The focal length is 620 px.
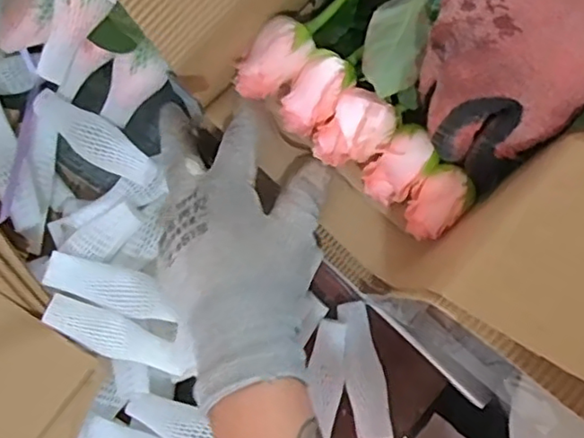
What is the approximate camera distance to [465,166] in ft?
1.09

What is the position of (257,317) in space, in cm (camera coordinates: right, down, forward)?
(-1.7, 4.6, 29.5)

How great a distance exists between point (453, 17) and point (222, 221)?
0.481ft

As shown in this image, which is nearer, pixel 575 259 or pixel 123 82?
pixel 575 259

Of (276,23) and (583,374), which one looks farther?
(276,23)

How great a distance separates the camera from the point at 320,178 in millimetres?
348

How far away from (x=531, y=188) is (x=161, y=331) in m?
0.24

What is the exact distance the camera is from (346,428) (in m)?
0.42

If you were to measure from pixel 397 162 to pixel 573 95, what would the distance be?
0.09 m

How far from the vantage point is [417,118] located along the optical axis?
0.34m

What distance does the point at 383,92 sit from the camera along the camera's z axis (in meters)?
0.33

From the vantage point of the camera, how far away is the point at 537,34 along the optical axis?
268mm

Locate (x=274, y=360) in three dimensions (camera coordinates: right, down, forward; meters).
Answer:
(-0.008, 0.065, 0.286)

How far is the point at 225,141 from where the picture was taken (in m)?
0.34

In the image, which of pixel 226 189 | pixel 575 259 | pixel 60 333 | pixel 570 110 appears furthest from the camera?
pixel 60 333

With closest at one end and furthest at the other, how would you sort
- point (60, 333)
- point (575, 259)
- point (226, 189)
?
point (575, 259) < point (226, 189) < point (60, 333)

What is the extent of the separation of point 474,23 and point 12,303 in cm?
30.4

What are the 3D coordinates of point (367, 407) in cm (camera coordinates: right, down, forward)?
(5.0, 12.4, 41.1)

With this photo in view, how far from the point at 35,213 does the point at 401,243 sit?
0.23 m

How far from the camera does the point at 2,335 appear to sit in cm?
37.0

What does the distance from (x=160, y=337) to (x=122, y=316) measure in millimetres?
27

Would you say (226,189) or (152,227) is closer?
(226,189)

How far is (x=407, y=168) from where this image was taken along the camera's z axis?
32.7cm
